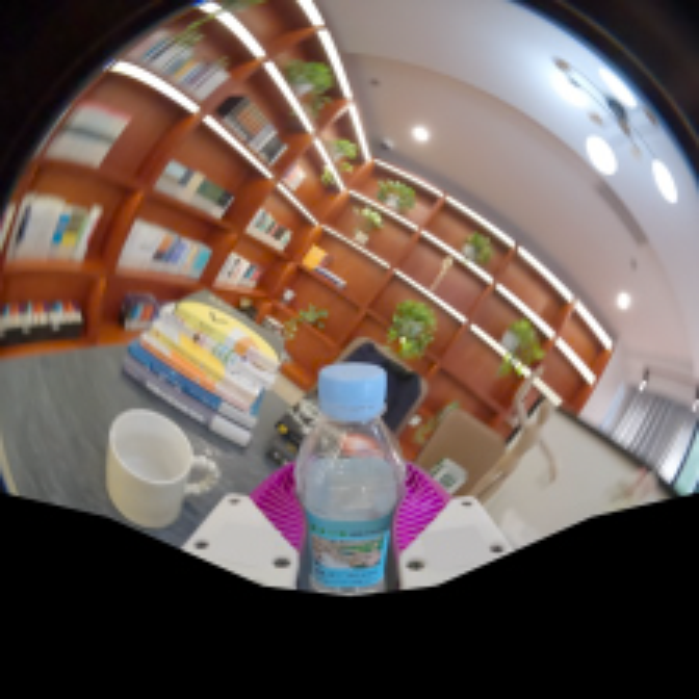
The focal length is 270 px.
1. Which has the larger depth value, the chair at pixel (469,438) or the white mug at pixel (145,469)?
The chair.
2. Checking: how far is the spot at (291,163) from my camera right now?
Approximately 4.8 ft.
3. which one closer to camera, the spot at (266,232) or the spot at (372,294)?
The spot at (266,232).
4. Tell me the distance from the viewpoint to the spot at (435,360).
Approximately 7.6 ft.
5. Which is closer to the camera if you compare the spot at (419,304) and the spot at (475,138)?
The spot at (475,138).
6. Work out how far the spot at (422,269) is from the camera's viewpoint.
Approximately 7.7 ft.
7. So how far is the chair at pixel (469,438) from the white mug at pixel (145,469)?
Approximately 3.7 ft.
